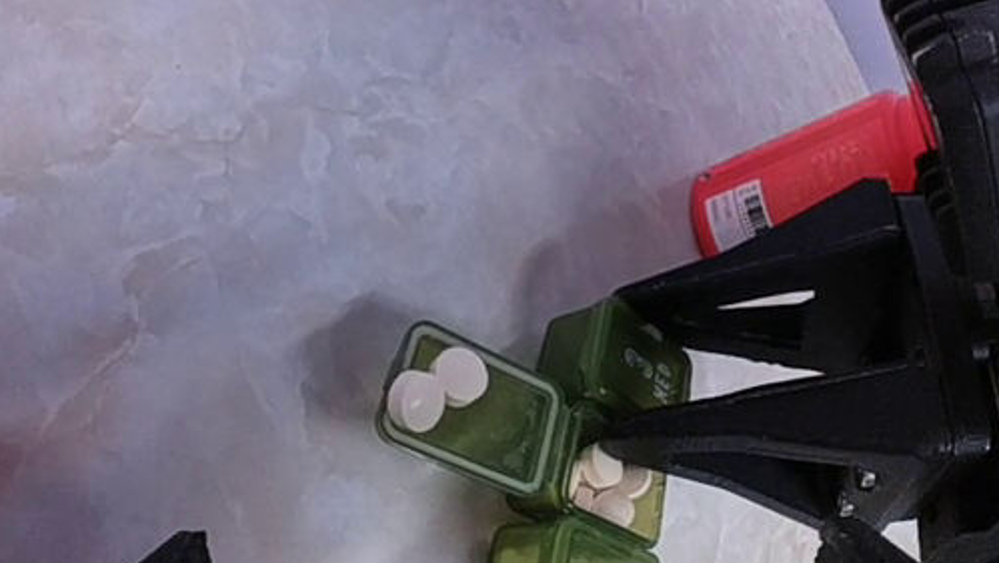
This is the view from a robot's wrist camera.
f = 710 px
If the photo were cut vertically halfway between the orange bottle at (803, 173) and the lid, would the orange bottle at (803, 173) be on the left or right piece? right
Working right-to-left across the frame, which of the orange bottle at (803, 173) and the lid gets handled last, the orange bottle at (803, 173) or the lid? the lid
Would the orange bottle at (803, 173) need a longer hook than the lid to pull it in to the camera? yes
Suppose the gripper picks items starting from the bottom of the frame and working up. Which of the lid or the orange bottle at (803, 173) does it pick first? the lid
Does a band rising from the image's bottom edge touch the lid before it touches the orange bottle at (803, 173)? yes
